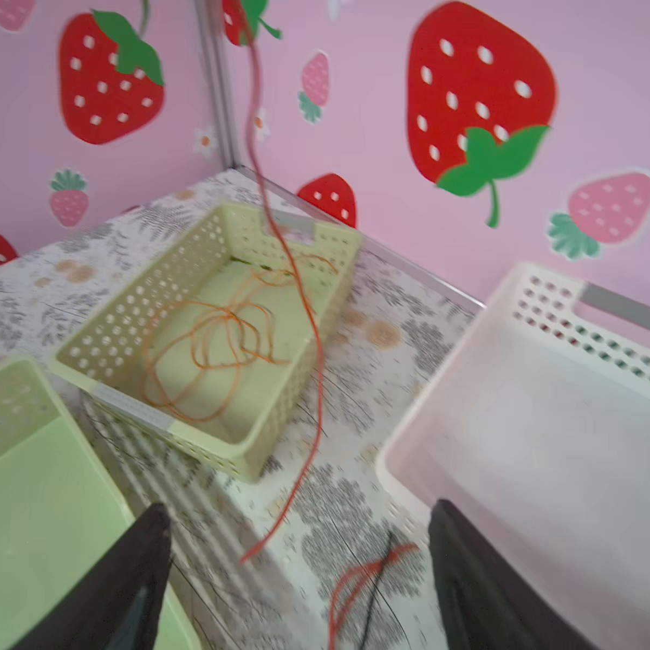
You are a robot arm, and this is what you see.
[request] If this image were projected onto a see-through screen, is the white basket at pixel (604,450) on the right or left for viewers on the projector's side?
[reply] right
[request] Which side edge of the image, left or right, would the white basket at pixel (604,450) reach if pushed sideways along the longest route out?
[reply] left
